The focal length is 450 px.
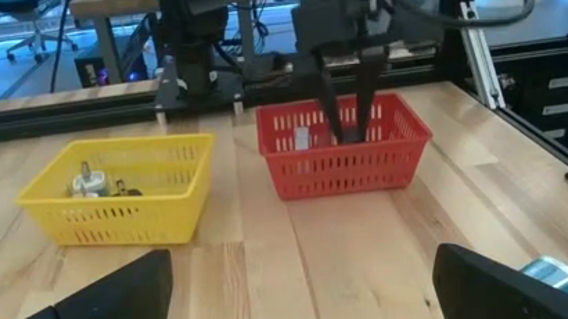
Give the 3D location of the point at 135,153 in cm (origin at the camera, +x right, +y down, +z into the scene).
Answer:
(-15.1, -0.6, 44.9)

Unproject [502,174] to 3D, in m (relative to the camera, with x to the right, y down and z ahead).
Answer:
(0.211, 0.014, 0.440)

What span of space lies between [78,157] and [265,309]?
256 millimetres

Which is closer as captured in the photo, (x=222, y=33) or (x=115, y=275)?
(x=115, y=275)

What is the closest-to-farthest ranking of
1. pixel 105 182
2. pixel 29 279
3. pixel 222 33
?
pixel 29 279 → pixel 105 182 → pixel 222 33

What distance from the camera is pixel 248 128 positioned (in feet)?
1.90

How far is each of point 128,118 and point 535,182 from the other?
50.5cm

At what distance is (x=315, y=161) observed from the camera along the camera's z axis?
0.40 metres

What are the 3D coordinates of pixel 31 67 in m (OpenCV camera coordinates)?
(-2.156, -0.785, 3.775)

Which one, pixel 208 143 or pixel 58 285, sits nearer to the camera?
pixel 58 285

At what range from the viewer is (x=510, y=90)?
0.69 metres

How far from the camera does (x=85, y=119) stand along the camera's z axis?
0.62 meters

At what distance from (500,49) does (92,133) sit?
613 millimetres

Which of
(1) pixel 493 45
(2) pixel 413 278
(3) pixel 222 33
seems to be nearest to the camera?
(2) pixel 413 278

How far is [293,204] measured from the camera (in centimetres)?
42.2

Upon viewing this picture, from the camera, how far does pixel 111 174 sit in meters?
0.45

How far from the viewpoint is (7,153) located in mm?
578

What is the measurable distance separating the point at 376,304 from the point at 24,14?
4.64 meters

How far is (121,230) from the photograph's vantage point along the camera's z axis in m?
0.38

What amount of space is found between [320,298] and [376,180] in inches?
5.59

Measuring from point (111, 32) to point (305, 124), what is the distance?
5.204 feet

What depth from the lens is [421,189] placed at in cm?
42.9
